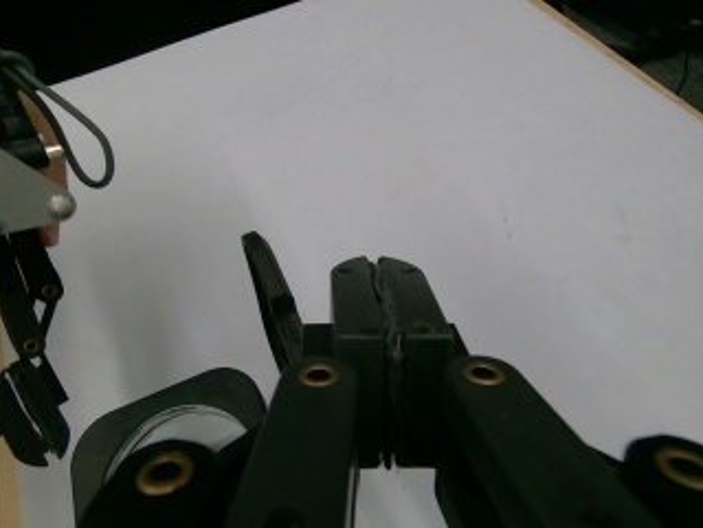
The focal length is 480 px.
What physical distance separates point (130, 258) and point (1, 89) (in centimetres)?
17.1

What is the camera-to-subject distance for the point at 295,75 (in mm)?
410

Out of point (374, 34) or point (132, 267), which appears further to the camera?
point (374, 34)

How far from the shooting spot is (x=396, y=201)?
0.33 metres

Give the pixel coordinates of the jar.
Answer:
(165, 430)

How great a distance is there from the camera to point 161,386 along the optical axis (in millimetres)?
269

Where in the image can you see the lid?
(269, 293)

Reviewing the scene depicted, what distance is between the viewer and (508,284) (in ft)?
0.97

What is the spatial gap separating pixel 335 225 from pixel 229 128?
131 mm

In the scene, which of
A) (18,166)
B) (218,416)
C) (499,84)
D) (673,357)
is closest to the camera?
(18,166)

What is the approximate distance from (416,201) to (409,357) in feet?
0.87

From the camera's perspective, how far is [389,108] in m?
0.38

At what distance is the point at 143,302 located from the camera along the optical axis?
0.30 m

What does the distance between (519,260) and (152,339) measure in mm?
232

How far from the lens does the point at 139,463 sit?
0.06 meters

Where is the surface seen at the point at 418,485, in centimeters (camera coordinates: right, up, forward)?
(3.3, -11.0, 23.9)

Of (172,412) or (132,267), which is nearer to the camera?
(172,412)

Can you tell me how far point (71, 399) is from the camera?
267mm

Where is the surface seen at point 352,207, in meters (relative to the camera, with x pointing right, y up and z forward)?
(0.000, 0.039, 0.332)
